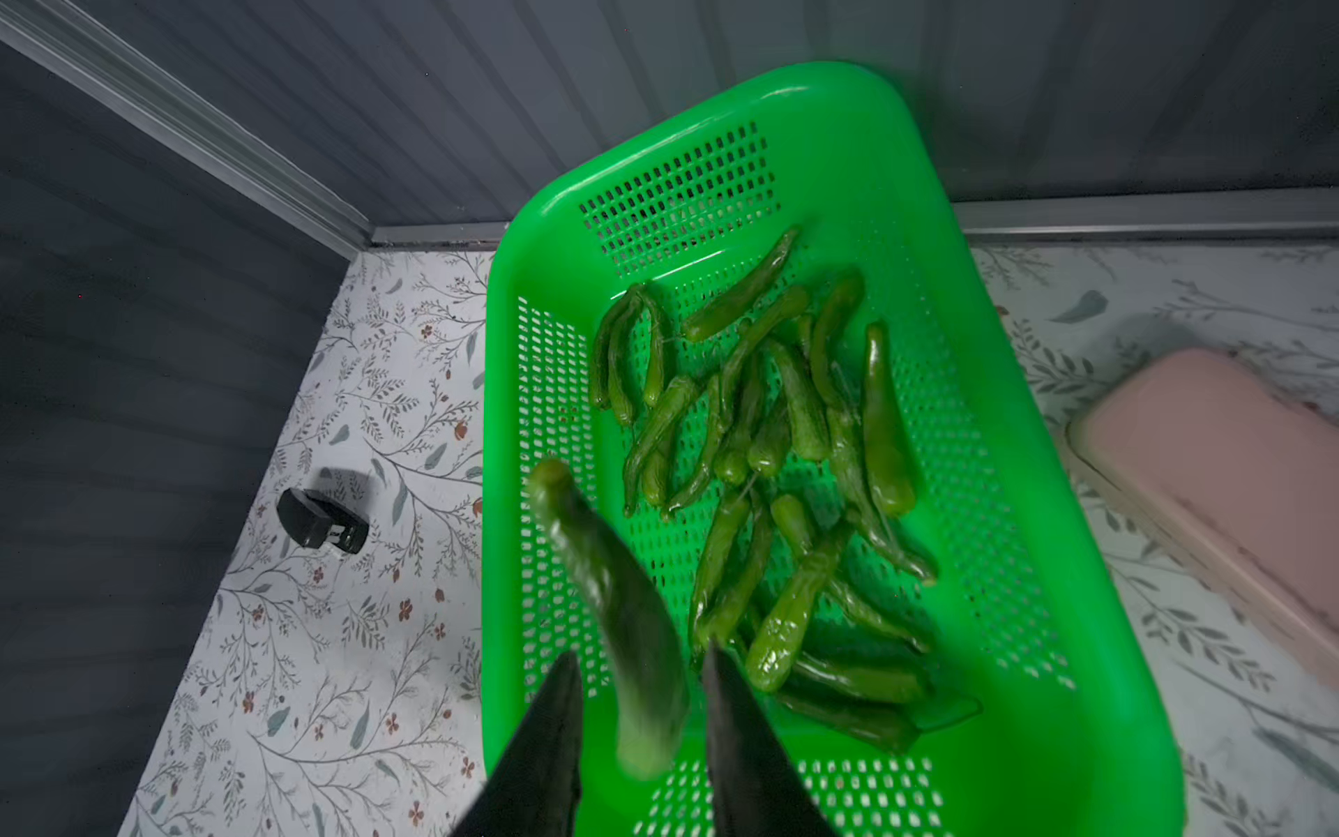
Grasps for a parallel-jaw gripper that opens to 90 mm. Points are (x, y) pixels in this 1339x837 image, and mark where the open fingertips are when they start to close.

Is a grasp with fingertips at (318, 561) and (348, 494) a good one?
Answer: Yes

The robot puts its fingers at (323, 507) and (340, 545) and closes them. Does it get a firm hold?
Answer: No

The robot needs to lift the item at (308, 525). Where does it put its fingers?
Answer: [[310, 561], [335, 479]]

